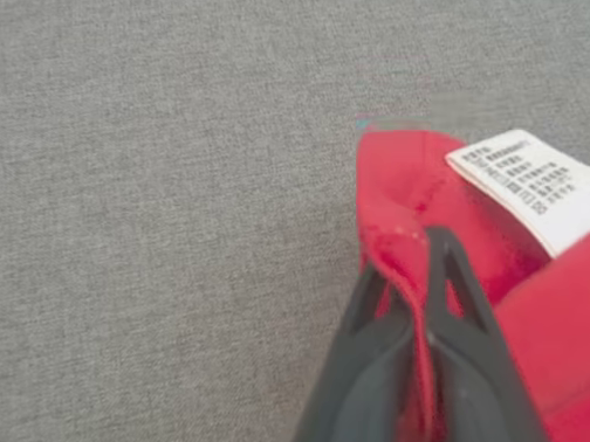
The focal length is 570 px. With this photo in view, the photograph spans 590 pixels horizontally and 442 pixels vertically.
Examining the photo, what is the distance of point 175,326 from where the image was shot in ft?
0.60

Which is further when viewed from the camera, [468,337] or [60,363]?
[60,363]

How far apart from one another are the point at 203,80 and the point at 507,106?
4.52 inches

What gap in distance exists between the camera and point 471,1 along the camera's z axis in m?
0.23

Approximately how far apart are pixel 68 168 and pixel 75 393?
74mm

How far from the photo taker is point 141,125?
0.21 m

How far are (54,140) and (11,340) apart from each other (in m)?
0.07

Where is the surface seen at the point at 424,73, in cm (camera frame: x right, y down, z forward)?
(5.0, -5.8, 21.8)

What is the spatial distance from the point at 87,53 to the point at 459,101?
140 millimetres

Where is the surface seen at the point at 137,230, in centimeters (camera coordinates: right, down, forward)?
(-4.8, 0.3, 19.7)

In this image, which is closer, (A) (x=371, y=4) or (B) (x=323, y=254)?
(B) (x=323, y=254)

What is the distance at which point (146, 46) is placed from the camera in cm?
23.2

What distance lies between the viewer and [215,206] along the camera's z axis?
19.9 cm

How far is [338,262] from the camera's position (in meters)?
0.19

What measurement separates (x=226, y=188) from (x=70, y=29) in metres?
0.10

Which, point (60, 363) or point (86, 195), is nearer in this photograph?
point (60, 363)

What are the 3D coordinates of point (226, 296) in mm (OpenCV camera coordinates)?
(-20, 23, 185)

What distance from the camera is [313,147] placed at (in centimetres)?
20.6

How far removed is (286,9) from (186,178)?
0.280 ft

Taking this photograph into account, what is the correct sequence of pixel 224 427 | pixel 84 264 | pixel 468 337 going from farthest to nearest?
pixel 84 264 > pixel 224 427 > pixel 468 337

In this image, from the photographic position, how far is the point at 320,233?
192 millimetres

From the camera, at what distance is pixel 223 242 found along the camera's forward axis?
193mm

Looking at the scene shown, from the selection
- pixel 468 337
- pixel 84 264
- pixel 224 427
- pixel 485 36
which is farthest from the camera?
pixel 485 36
